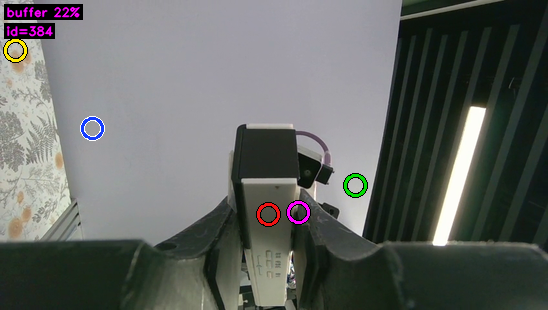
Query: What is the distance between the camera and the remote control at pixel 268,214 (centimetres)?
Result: 10.5
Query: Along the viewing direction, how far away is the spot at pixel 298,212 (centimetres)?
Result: 10.7
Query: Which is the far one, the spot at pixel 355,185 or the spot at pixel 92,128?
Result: spot at pixel 355,185
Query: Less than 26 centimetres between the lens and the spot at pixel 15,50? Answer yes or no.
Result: No
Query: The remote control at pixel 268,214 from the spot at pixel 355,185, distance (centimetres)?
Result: 92.0
